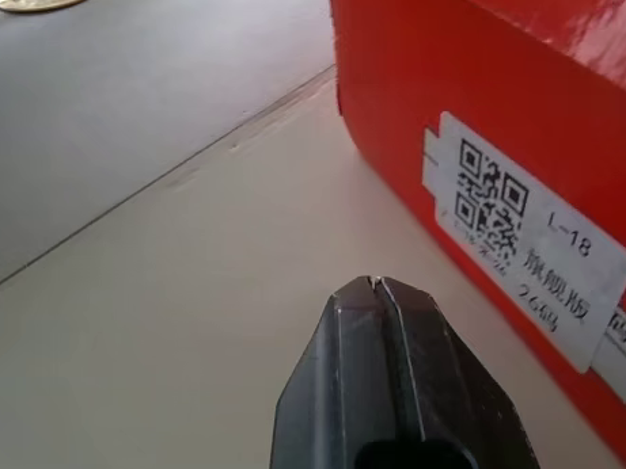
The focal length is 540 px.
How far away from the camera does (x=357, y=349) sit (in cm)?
6.6

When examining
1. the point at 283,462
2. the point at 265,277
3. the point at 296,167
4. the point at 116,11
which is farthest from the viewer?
the point at 116,11

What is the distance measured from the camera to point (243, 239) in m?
0.132

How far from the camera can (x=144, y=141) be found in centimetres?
16.6

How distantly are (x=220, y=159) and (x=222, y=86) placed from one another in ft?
0.137

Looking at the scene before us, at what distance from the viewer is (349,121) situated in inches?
6.41

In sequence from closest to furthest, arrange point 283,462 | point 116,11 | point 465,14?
point 283,462, point 465,14, point 116,11

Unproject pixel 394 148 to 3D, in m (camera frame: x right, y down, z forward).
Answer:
(0.022, -0.023, 0.144)

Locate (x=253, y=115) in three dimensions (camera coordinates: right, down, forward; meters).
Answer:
(-0.019, -0.037, 0.171)

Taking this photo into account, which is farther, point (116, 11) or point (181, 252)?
point (116, 11)

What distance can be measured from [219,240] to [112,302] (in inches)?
1.13

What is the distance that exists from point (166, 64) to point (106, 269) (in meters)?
0.103

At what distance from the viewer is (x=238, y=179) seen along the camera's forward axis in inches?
5.89

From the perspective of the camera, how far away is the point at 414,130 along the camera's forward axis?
128mm

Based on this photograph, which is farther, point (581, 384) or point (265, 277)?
point (265, 277)

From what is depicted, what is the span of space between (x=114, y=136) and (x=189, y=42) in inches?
2.59

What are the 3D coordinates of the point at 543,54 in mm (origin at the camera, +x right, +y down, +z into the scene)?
(33, -26, 77)

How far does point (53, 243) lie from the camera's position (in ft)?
0.451

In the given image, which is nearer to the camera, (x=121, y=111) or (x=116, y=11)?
(x=121, y=111)

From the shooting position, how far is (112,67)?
0.206 meters

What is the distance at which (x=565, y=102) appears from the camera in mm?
79

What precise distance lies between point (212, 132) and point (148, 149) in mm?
20

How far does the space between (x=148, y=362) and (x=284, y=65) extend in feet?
0.404
